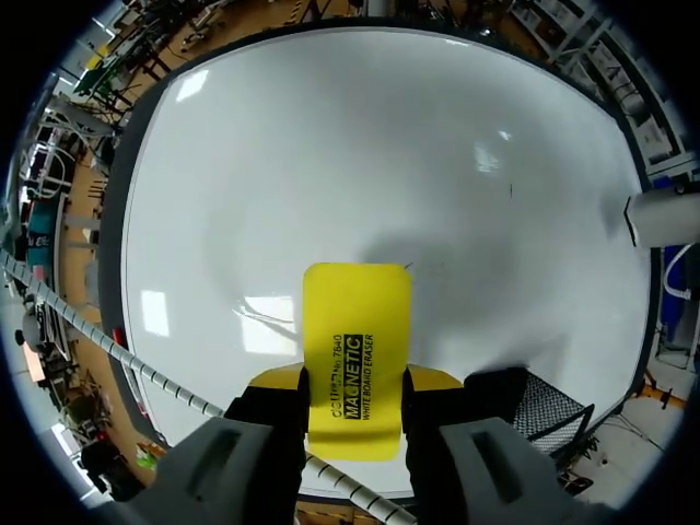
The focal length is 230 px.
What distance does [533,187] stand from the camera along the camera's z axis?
16.5cm

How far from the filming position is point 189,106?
18.3 centimetres

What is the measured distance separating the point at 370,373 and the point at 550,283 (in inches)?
7.80

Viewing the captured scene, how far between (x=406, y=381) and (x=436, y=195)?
0.141 metres

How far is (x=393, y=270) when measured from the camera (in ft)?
0.312

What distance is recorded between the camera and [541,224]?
164mm

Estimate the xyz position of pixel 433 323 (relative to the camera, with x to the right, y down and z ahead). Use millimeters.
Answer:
(61, 43, 169)

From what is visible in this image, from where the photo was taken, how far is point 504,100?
166 millimetres

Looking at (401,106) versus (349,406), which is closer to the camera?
(349,406)

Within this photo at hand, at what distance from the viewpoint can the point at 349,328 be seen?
0.302 feet

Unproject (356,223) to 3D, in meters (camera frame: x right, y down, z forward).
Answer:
(0.000, -0.033, 0.172)

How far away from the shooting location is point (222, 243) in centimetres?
17.8

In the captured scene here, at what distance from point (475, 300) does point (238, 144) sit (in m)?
0.254

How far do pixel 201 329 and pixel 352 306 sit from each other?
174 mm

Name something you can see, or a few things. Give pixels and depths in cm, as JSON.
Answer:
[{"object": "eraser", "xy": [356, 339], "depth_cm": 9.1}]

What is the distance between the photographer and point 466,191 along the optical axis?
16.8 cm

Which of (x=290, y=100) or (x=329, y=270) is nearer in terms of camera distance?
(x=329, y=270)
